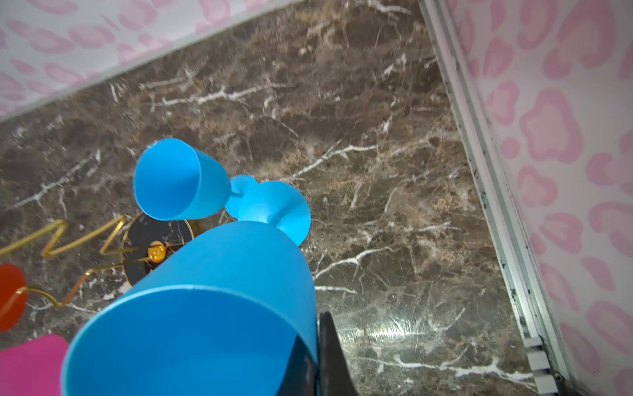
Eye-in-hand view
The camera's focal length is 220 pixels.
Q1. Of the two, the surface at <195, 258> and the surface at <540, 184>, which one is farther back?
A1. the surface at <540, 184>

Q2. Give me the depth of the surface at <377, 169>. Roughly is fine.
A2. 14 inches

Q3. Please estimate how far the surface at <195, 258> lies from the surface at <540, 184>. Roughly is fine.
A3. 18 inches

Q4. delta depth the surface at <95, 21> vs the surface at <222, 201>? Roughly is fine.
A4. 5 inches

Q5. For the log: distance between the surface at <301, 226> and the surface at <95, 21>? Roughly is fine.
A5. 22 inches

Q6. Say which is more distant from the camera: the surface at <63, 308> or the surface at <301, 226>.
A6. the surface at <63, 308>

